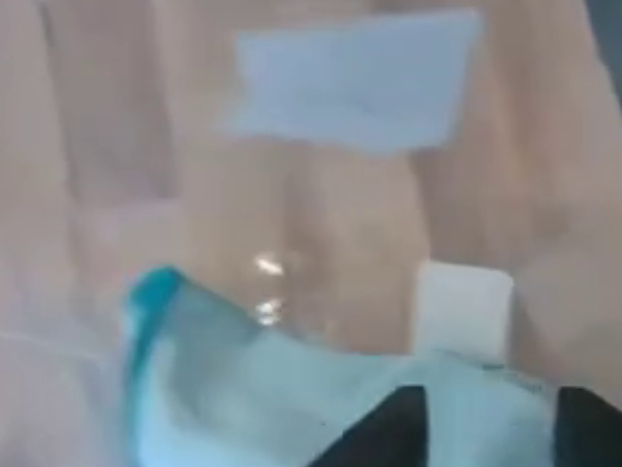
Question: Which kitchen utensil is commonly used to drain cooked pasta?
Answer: A colander

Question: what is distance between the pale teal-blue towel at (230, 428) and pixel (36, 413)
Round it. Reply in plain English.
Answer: It comes to 8 centimeters.

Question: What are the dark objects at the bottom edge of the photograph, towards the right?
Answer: Gripper fingers

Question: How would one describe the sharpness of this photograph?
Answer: Blurry

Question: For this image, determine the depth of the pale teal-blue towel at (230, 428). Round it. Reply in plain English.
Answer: 23 centimeters, roughly.

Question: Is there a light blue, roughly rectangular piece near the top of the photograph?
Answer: Yes

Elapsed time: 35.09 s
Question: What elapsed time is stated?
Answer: 35.09 s

